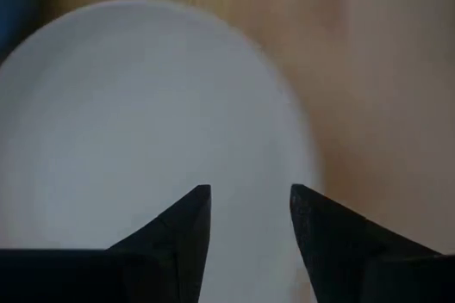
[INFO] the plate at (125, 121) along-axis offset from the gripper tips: 60 mm.
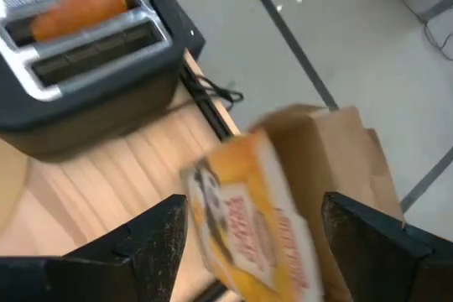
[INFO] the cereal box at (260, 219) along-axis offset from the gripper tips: 99 mm.
